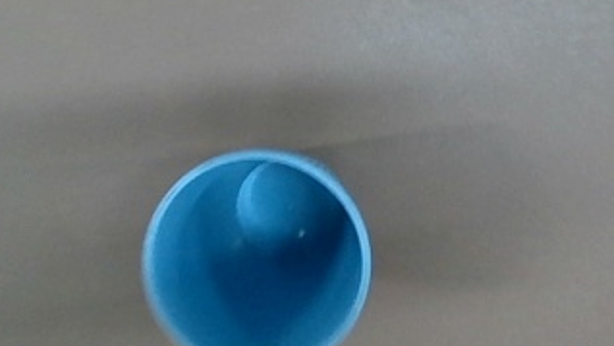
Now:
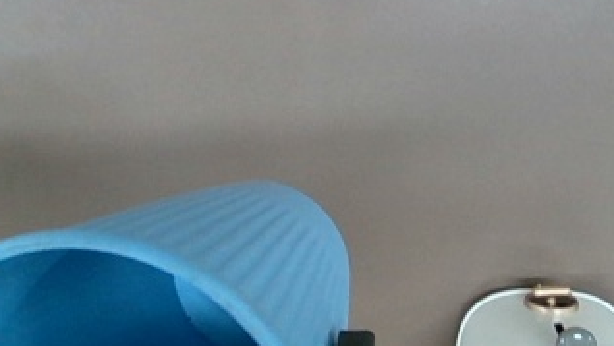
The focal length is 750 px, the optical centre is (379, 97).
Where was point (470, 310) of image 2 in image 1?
out of view
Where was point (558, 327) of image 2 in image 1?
out of view
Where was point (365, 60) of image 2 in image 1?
out of view
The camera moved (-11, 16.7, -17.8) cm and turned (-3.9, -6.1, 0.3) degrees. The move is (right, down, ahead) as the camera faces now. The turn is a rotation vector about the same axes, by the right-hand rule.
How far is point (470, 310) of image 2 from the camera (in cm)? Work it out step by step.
In image 1: out of view, so can't triangulate
Depth ≈ 59.3 cm
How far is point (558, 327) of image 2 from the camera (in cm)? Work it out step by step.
In image 1: out of view, so can't triangulate
Depth ≈ 51.0 cm
